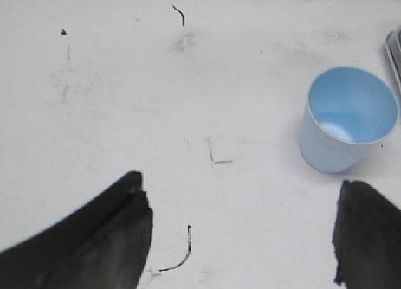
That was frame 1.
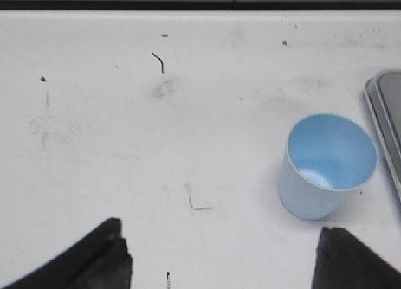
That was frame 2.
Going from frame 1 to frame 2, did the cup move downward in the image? yes
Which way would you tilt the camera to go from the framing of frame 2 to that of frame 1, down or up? down
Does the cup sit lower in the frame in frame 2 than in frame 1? yes
